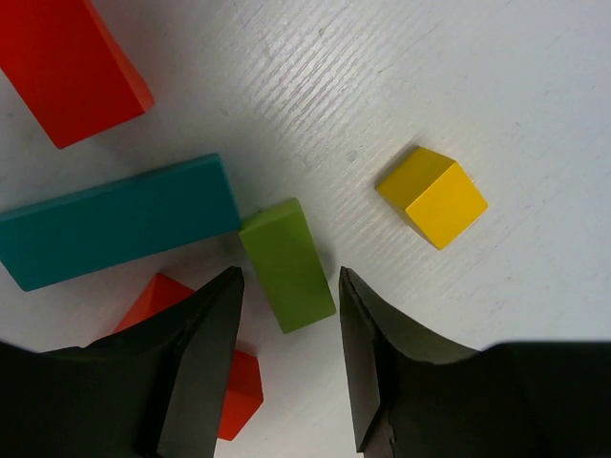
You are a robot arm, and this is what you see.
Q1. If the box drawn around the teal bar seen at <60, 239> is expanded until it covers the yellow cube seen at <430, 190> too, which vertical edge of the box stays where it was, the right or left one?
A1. left

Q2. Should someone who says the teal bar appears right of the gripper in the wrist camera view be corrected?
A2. yes

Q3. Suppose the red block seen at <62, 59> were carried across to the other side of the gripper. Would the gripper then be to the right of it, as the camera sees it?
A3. no

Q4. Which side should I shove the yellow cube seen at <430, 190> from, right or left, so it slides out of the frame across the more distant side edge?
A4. right

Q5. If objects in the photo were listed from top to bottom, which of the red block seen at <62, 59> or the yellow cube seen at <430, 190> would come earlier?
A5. the red block

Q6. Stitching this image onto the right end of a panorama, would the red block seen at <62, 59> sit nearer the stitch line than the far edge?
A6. yes

